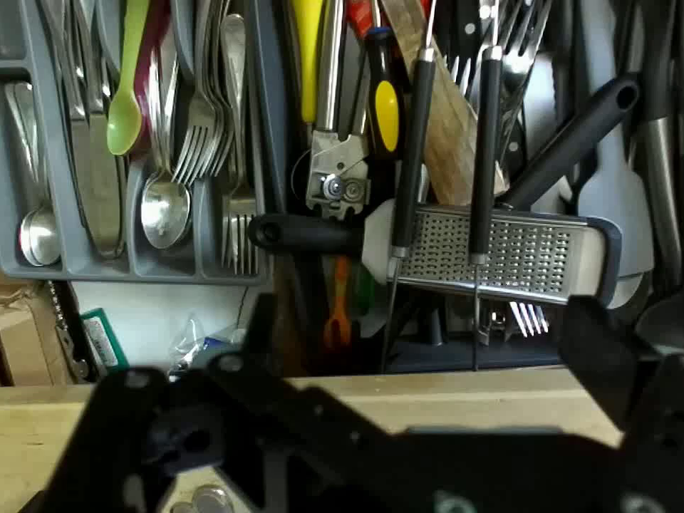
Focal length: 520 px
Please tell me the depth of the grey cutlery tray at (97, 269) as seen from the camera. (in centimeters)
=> 47.3cm from the camera.
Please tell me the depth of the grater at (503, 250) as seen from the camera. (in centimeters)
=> 38.0cm from the camera.
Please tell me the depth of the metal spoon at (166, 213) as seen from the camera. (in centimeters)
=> 44.4cm from the camera.
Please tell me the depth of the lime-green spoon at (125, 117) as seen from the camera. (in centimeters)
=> 43.6cm from the camera.
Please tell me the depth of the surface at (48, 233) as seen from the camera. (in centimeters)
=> 47.1cm from the camera.
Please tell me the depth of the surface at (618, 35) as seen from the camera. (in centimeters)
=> 38.9cm from the camera.
